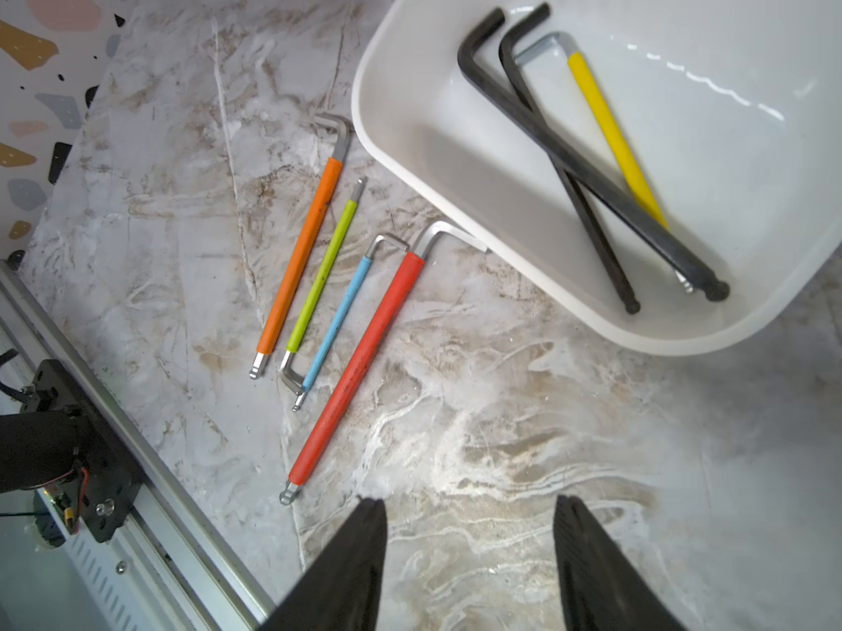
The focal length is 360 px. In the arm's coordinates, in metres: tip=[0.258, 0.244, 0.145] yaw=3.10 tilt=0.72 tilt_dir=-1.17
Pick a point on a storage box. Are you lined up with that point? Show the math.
Storage box: pixel (467, 164)
Going straight down, the gripper lands at: (547, 441)
Gap right in the picture ≈ -0.051 m
Gap up in the picture ≈ 0.175 m
Picture right, in the arm's axes = (cos(yaw), sin(yaw)) = (cos(3.10), sin(3.10)) = (-0.999, 0.042)
Picture up, in the arm's axes = (-sin(yaw), cos(yaw)) = (-0.042, -0.999)
Move = gap right * picture right + gap up * picture up = -0.051 * (-0.999, 0.042) + 0.175 * (-0.042, -0.999) = (0.044, -0.177) m
Target = tip + move = (0.258, 0.244) + (0.044, -0.177) = (0.302, 0.067) m
Distance to move = sqrt(0.044^2 + (-0.177)^2) = 0.182 m
Lined up (within 0.02 m)? 0.182 >= 0.02, so no
